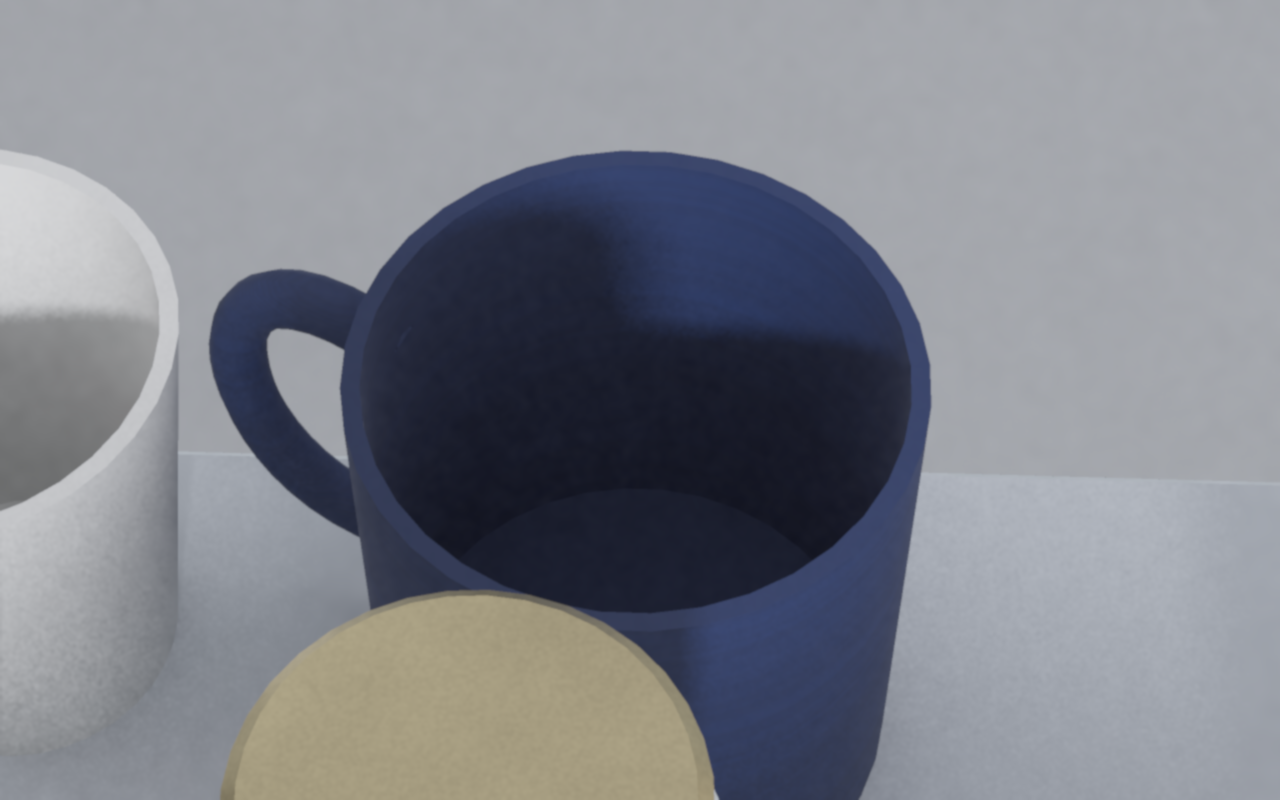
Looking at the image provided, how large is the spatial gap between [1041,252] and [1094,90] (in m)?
0.12

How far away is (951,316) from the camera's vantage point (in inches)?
55.49

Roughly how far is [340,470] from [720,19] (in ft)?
3.48

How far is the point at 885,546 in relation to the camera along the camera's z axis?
414mm

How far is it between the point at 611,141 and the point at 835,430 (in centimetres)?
101.3

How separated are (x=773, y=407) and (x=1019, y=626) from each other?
0.07 meters

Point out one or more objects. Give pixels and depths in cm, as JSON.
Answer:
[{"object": "mug", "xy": [631, 435], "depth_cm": 50.8}]

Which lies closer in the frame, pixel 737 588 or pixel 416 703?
pixel 416 703

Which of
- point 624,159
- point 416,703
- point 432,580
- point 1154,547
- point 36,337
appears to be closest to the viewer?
point 416,703

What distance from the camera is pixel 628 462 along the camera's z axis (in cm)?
51.5

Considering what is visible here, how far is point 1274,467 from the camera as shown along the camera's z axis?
1356mm

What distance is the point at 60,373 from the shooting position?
494 millimetres

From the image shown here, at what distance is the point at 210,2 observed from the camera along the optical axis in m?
1.53

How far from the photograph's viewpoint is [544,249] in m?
0.46

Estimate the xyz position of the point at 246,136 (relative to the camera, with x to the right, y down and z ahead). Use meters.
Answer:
(-0.211, -0.141, 1.478)

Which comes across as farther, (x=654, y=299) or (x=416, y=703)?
(x=654, y=299)

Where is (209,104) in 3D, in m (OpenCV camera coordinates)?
(-0.232, -0.159, 1.491)

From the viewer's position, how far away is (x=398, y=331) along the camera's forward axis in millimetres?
442
